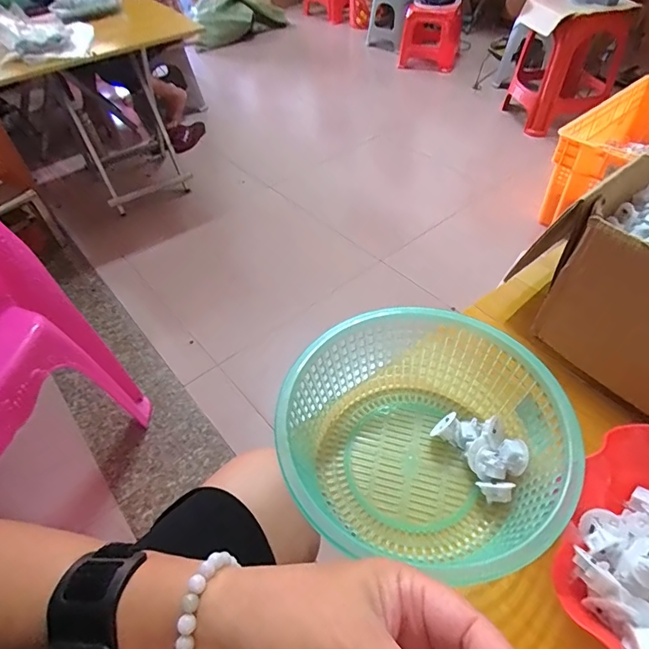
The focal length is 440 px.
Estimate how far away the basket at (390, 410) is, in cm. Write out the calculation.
Opposite edges: (274, 442), (584, 444)
True span ≈ 28.1 cm
Span in pixels = √((584 - 274)² + (444 - 442)²) = 310 px
Depth = focal length × true span / span in pixels = 440 × 28.1 / 310 = 39.9 cm
